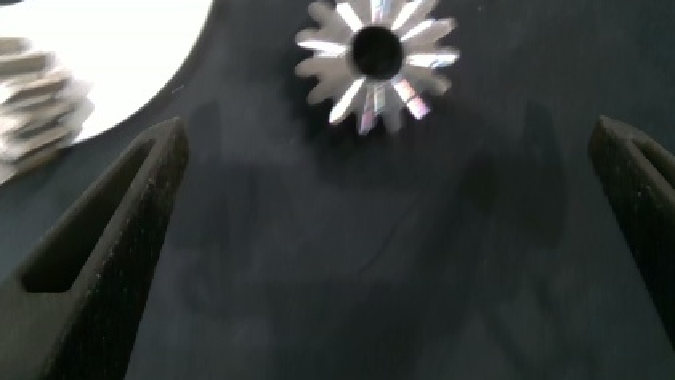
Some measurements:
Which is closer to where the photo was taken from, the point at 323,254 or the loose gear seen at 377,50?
loose gear seen at 377,50
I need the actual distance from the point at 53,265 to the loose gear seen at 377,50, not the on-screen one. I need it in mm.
92
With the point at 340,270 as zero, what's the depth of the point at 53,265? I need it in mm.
-95
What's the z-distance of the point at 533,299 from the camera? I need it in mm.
183
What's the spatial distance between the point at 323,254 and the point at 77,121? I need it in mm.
89
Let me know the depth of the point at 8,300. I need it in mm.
77
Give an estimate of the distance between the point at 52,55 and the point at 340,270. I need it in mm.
113
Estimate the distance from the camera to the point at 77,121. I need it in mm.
160
